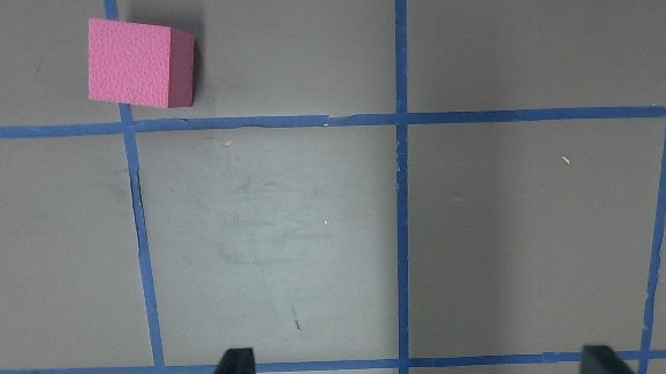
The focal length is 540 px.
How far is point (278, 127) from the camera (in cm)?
47.9
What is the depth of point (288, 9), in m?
0.45
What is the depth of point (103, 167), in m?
0.48
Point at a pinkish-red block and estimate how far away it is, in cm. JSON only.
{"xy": [142, 63], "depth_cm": 40.3}
